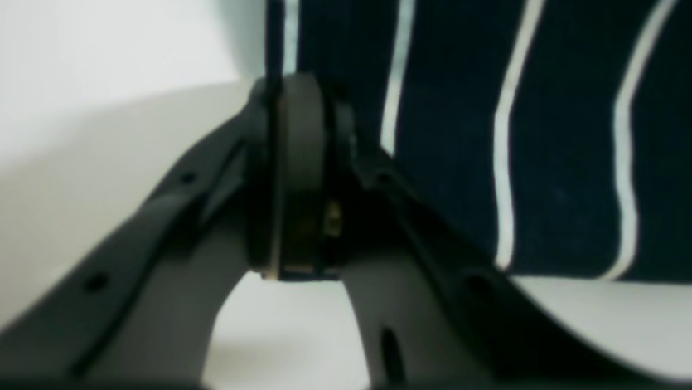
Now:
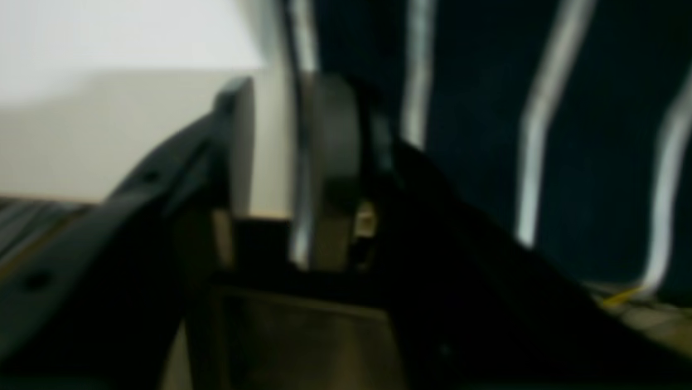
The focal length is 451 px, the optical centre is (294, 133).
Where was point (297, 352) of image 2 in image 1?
out of view
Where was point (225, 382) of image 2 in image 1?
out of view
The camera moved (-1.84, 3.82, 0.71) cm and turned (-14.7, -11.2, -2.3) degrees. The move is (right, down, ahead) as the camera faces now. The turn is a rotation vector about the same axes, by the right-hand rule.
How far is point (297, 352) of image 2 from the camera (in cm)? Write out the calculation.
Match in image 1: out of view, so can't triangulate
Estimated depth ~ 54.3 cm
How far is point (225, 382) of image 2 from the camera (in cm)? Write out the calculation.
Match in image 1: out of view, so can't triangulate
Estimated depth ~ 59.9 cm
